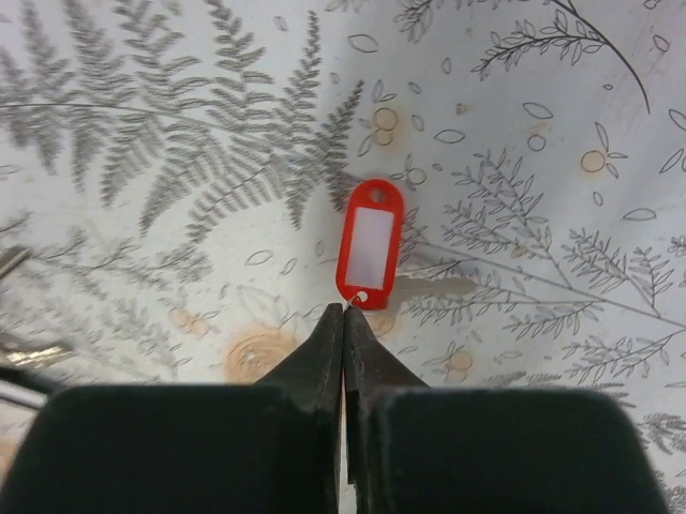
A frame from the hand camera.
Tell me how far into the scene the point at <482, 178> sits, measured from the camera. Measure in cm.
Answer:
15.9
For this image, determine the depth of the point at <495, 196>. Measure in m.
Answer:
0.161
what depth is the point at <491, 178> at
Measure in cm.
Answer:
15.9
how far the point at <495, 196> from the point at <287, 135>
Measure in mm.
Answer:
83
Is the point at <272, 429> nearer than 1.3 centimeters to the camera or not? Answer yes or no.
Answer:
No
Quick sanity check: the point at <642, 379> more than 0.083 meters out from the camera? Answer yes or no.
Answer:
Yes
